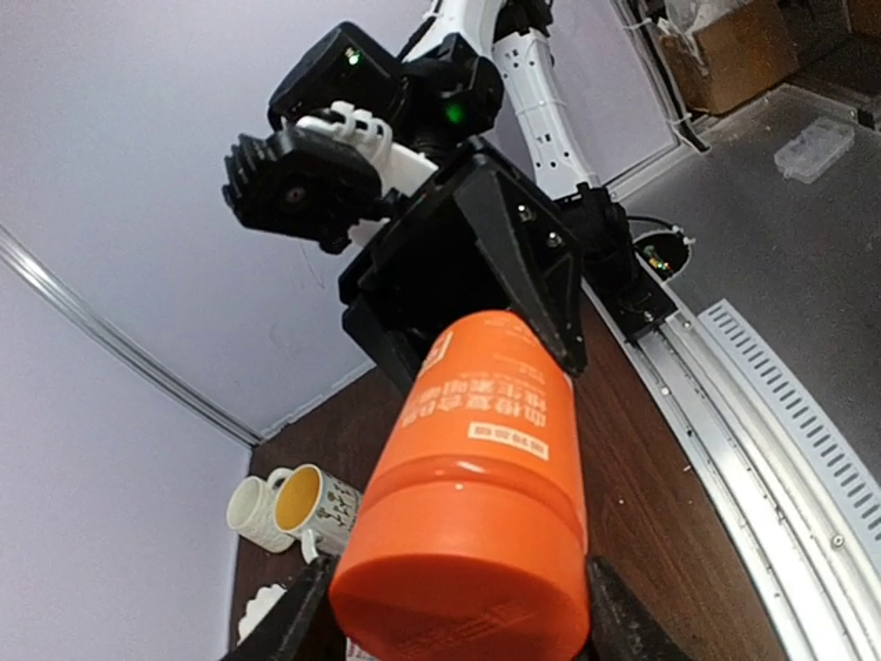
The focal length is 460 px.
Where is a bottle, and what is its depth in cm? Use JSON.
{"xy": [460, 568], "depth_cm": 6.9}
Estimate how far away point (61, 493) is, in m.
0.50
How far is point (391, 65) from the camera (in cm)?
23.2
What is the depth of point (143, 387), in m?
0.76
